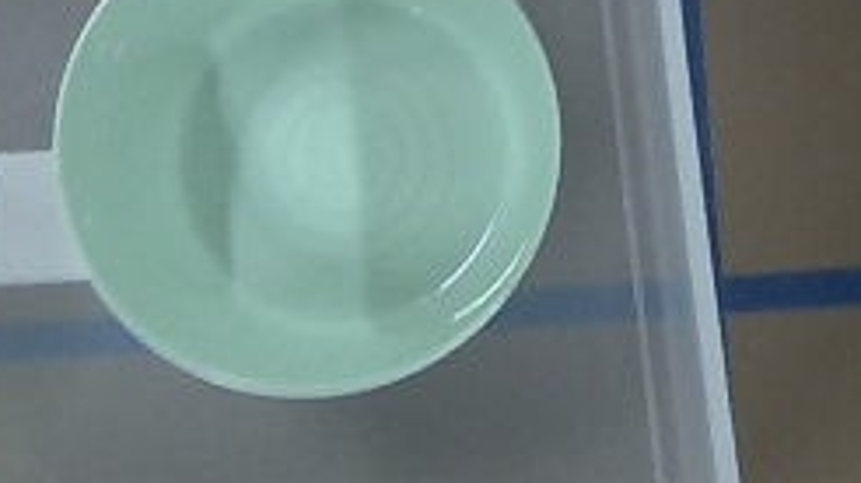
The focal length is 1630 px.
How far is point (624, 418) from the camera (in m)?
0.42
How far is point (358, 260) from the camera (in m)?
0.43
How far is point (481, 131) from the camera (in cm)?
43.0
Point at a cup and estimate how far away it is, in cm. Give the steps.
Location: (309, 110)
Endpoints: (57, 147), (558, 147)
Apparent size = 558 - 57 = 501 px
Real size ≈ 12.1 cm
Depth = focal length × real size / apparent size = 1630 × 12.1 / 501 = 39.4 cm
